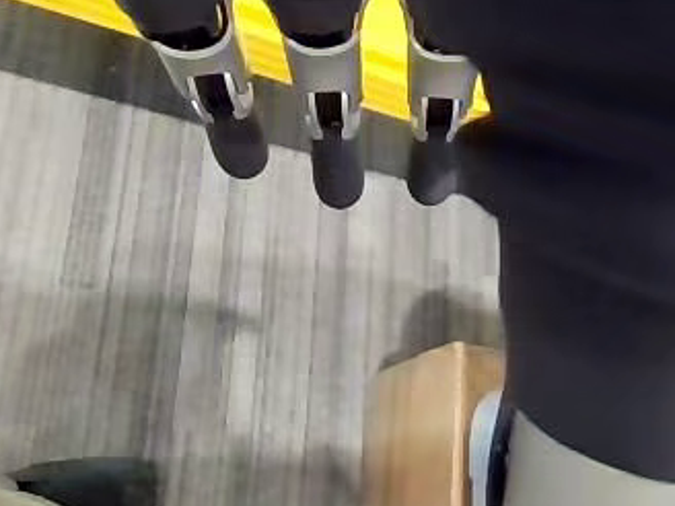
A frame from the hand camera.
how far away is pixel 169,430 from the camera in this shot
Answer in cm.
57.8
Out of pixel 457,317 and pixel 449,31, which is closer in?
pixel 449,31
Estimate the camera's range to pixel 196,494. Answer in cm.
56.8
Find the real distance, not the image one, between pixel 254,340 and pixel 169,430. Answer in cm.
10.8
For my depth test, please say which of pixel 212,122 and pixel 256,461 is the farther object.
pixel 256,461
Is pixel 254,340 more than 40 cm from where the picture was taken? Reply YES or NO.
YES
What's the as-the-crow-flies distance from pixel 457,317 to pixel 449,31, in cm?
64.2
